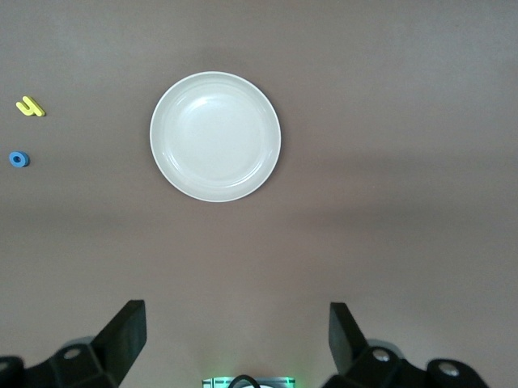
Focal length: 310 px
Q: in the gripper's frame, how should the end effector translate to align with the plate at (214, 132)? 2.3 inches left, then 4.7 inches up.
how far is the plate at (214, 132) in front of gripper along the direction its pointing 13.6 inches.
